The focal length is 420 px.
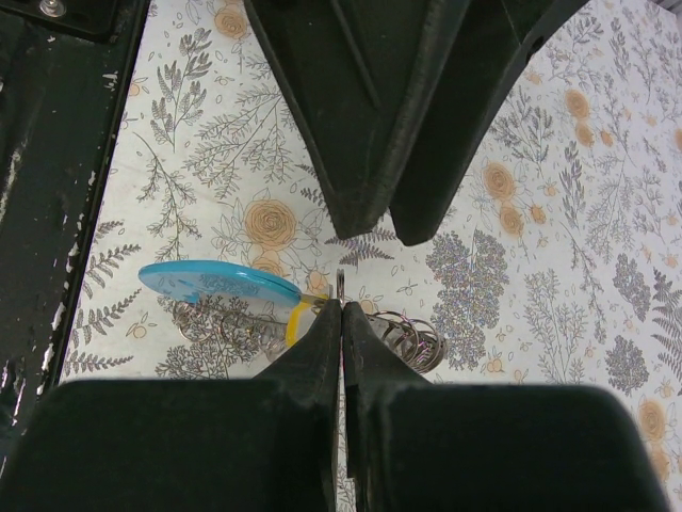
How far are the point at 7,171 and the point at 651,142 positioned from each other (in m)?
0.672

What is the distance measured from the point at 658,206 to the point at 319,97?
1.814ft

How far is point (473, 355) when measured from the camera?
35.4 centimetres

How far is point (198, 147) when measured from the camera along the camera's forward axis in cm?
30.6

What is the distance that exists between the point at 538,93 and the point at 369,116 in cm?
44.7

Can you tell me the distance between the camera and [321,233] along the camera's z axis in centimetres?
32.7

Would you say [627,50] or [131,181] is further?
[627,50]

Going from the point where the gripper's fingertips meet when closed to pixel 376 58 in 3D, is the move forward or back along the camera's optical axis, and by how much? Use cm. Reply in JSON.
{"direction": "back", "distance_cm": 4.5}

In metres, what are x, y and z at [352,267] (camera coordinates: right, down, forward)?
(0.006, 0.005, 0.330)

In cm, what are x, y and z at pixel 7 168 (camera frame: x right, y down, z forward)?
(-20.9, -5.8, 25.6)

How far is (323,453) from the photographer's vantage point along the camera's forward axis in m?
0.057

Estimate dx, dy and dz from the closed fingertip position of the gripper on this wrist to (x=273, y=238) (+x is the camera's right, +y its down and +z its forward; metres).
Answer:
(-0.053, -0.035, 0.162)

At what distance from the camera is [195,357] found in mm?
272

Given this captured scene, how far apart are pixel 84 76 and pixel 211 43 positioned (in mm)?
97

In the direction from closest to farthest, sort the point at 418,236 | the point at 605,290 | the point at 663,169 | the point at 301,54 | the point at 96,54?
the point at 301,54 < the point at 418,236 < the point at 96,54 < the point at 605,290 < the point at 663,169

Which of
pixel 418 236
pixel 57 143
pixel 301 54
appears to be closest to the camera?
pixel 301 54

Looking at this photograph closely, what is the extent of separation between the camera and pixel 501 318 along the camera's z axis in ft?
1.228

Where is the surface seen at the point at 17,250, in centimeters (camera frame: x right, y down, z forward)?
(-19.7, -0.6, 24.8)

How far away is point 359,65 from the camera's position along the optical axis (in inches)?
4.21

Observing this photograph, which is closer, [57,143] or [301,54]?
[301,54]

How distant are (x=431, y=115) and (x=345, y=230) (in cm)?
6.1

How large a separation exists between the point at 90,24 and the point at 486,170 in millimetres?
349

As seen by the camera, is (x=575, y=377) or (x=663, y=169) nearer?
(x=575, y=377)

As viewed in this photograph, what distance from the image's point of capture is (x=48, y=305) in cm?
24.8

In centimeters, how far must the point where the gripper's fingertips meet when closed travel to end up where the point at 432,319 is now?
21.3

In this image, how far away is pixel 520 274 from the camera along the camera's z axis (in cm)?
39.5

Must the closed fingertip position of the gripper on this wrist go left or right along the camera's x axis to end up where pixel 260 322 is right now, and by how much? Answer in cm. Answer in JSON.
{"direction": "left", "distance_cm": 5.9}
